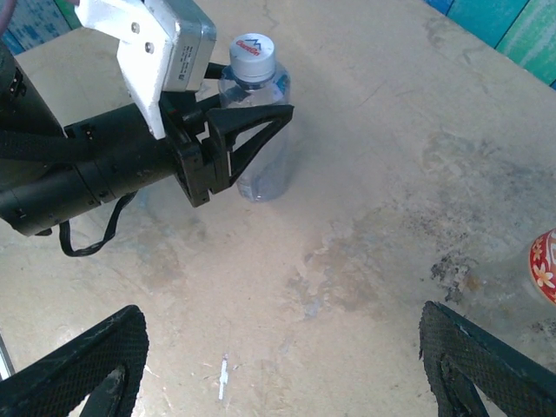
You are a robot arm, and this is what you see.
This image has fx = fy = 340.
Which way do you tap the bottle at (516,306), right or left in this view, to open the gap between it and the white cap at (252,49)?
(A) right
(B) left
(A) right
If the bottle at (516,306) drifted to the right in the image, would it gain clearance from the white cap at (252,49)?
(A) no
(B) yes
(B) yes
In pixel coordinates with the origin at the top-left and y increasing downward, which has the larger y value: the bottle at (516,306) or the white cap at (252,49)?
(A) the bottle
(B) the white cap
(A) the bottle
